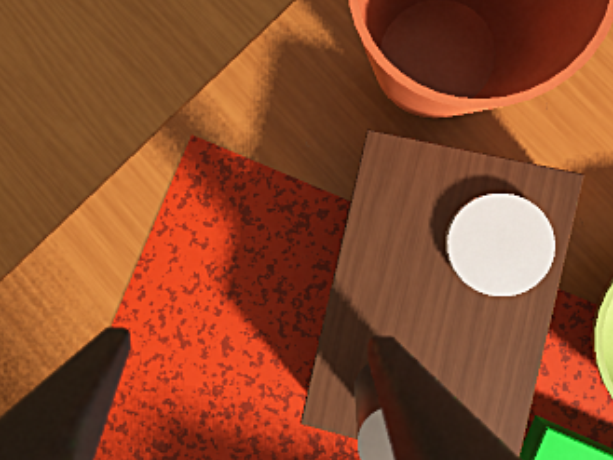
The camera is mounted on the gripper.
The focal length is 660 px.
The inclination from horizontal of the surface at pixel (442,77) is 0 degrees.
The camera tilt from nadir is 4 degrees.
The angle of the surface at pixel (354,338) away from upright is 90 degrees.
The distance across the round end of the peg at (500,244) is 41 millimetres.
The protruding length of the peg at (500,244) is 7 millimetres.
